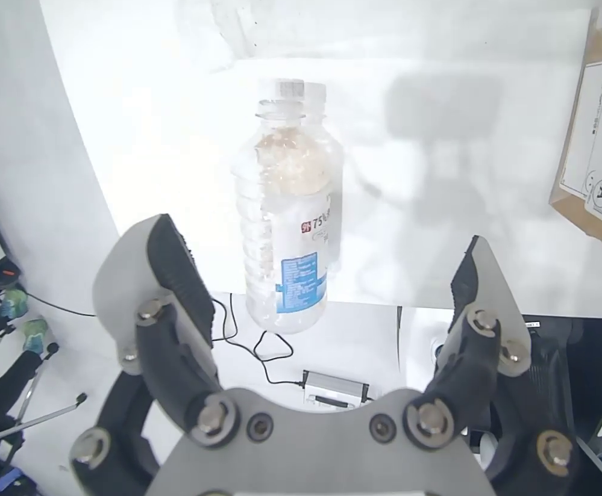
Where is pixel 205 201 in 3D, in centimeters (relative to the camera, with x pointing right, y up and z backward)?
(-8.5, 4.2, -26.1)

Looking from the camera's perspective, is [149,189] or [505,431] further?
[149,189]

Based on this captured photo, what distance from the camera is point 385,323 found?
1053 mm

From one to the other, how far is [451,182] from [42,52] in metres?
1.326

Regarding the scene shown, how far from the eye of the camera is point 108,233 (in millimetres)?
1202

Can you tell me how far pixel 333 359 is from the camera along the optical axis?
120.4 cm

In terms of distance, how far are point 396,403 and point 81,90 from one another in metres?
0.323

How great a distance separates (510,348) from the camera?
0.251 ft

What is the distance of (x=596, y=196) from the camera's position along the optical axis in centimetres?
13.2

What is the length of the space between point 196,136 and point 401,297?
0.225m

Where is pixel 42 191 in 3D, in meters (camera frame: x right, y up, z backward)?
(-1.066, 0.229, -1.192)

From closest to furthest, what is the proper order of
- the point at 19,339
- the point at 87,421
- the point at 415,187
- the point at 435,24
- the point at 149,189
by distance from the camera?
the point at 435,24 < the point at 415,187 < the point at 149,189 < the point at 19,339 < the point at 87,421

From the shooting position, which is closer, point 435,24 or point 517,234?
point 435,24

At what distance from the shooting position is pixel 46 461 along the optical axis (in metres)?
2.990

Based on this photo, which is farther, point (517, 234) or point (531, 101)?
point (517, 234)

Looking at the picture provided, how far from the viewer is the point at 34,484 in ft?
11.839

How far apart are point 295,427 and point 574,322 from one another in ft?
2.743

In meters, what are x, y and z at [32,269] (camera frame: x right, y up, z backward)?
(-1.350, -0.109, -1.479)

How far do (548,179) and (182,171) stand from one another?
286 millimetres

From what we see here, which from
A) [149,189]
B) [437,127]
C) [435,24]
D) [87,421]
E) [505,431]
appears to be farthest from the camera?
[87,421]

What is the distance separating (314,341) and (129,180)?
40.50 inches

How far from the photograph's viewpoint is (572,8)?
0.423 feet

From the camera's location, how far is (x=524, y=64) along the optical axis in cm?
15.0
